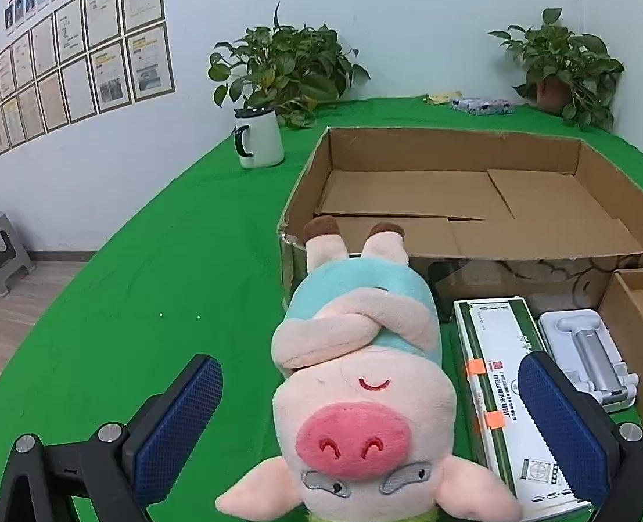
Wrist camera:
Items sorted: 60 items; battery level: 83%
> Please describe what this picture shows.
Two black gripper fingers with blue pads are positioned around an upside-down plush pig on a green-covered table, with an open cardboard box, potted plants and a white mug behind it and framed documents on the wall.
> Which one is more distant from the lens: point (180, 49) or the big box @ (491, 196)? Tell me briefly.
Point (180, 49), it's more distant.
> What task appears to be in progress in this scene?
The gripper appears to be handling a plush toy, possibly to place it in or take it from a box.
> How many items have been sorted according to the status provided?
According to the status, 60 items have been sorted.
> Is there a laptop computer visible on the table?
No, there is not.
